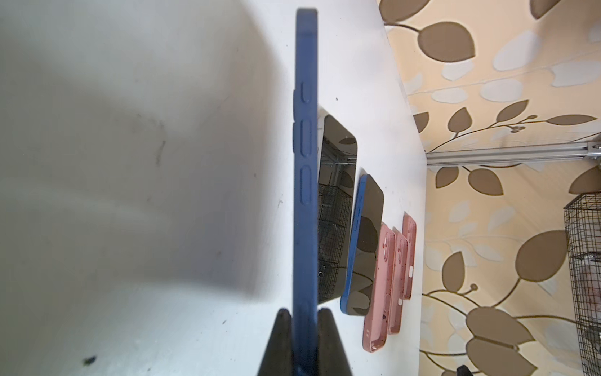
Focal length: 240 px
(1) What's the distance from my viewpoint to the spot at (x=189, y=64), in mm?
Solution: 112 mm
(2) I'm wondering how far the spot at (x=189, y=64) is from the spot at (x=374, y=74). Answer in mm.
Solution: 290 mm
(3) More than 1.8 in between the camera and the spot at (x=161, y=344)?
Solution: yes
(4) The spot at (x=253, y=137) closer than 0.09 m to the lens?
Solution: no
